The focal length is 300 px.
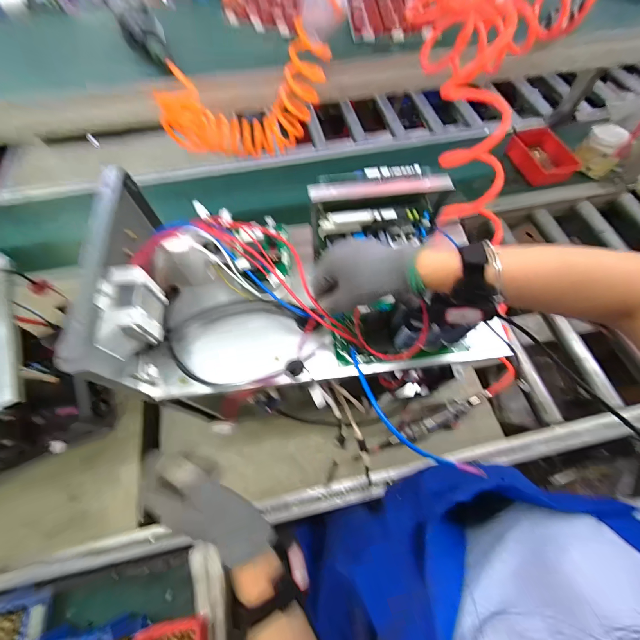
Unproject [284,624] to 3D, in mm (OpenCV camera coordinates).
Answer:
(-36, 304, 303)

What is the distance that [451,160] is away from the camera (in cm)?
43.9

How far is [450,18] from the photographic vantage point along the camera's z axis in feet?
1.373

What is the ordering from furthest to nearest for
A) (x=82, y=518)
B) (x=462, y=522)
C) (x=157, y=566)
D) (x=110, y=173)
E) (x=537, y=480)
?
1. (x=537, y=480)
2. (x=82, y=518)
3. (x=157, y=566)
4. (x=110, y=173)
5. (x=462, y=522)

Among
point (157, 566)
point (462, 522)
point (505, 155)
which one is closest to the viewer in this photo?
point (462, 522)

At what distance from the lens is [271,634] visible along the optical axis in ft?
0.979

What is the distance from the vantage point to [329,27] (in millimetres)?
432

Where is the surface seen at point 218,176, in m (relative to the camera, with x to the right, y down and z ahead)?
(-0.305, -0.431, 0.911)

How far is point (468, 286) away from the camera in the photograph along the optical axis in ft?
1.006

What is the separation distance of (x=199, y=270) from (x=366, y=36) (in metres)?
0.532

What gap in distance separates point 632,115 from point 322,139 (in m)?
1.028

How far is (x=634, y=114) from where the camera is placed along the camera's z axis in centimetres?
99.7

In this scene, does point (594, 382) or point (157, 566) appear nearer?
point (157, 566)

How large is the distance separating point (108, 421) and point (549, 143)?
4.783 ft

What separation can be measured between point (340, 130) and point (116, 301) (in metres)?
1.847

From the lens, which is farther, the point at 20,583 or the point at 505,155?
the point at 505,155

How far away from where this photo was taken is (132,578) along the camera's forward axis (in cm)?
51.2

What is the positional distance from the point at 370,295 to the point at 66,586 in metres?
0.673

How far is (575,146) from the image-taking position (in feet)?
3.459

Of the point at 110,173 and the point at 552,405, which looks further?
the point at 552,405

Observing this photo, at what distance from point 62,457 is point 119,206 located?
20.81 inches

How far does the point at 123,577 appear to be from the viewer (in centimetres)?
51.3

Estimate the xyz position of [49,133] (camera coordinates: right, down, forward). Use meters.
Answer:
(-0.897, -0.618, 1.005)
